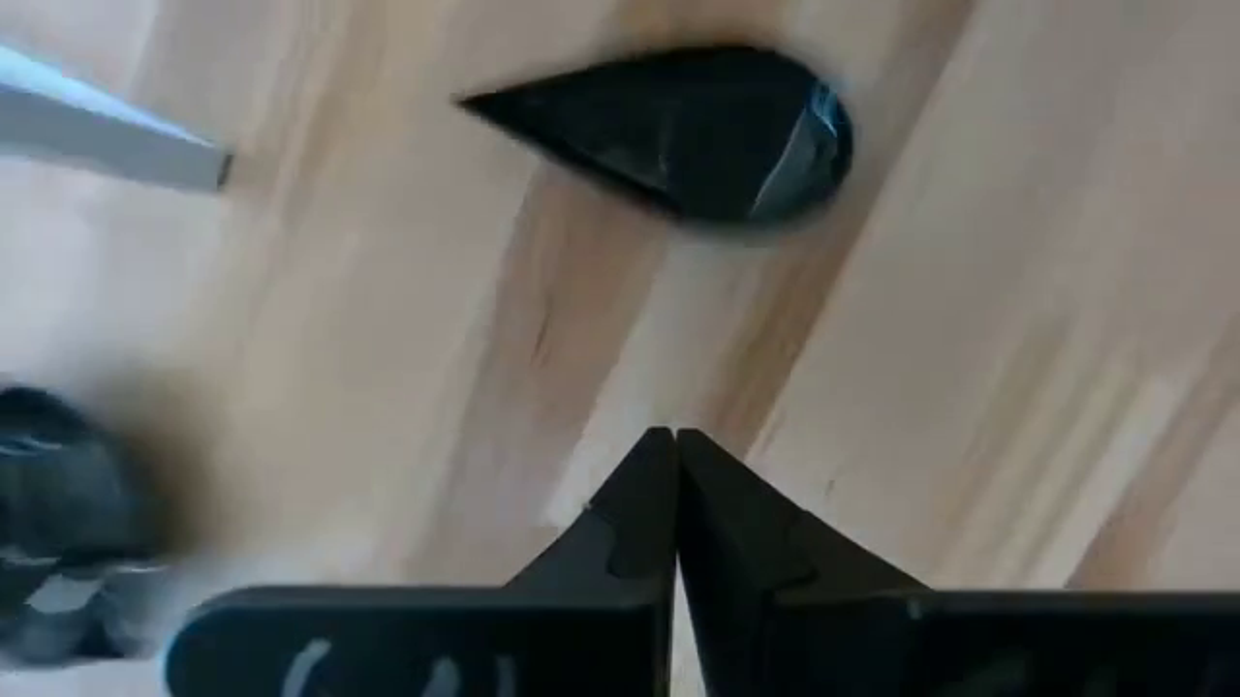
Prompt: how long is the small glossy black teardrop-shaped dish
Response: It measures roughly 9 cm.

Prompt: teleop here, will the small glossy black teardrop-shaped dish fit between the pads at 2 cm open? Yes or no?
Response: No.

